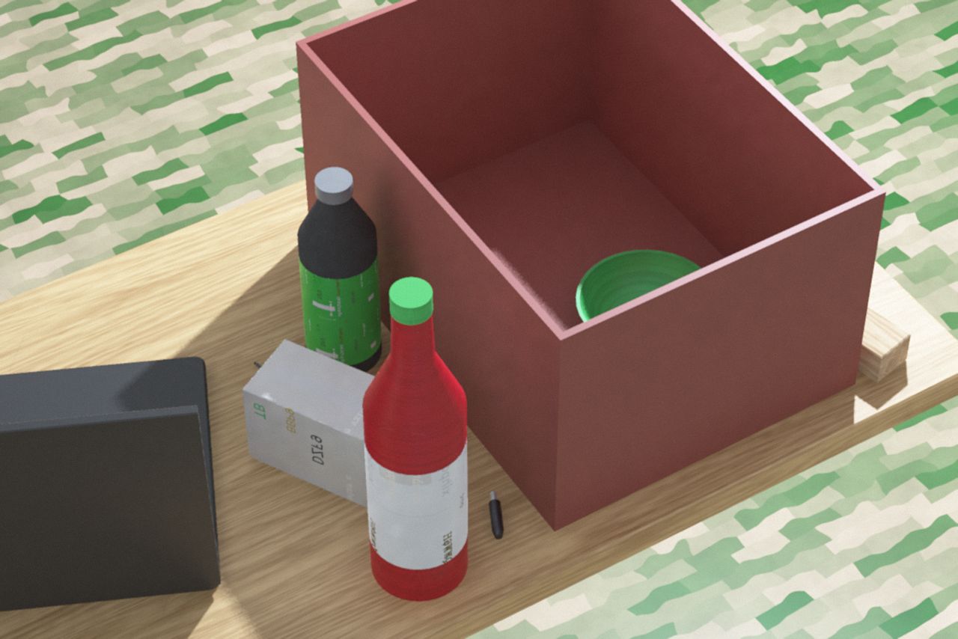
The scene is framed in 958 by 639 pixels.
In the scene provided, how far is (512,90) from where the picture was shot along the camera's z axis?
219.0 cm

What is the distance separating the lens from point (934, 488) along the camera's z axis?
2.937m

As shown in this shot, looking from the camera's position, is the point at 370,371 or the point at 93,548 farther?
the point at 370,371

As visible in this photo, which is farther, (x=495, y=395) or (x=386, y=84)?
(x=386, y=84)

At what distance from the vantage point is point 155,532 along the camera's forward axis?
1.824 metres

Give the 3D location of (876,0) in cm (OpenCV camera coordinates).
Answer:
(58.4, -46.8, 358.7)

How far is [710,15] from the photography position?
3564mm

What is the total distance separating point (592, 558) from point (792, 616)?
3.066ft

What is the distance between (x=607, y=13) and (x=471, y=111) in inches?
5.83

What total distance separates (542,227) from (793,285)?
1.106 feet

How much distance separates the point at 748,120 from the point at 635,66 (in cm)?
17.1

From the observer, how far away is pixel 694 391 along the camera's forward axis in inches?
75.51

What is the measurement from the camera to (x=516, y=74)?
7.150 ft

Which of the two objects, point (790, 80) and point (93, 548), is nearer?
point (93, 548)

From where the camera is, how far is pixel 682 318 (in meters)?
1.845

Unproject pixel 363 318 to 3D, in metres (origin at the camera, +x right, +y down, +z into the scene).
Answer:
(-0.095, -0.001, 2.009)

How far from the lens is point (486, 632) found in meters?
2.790
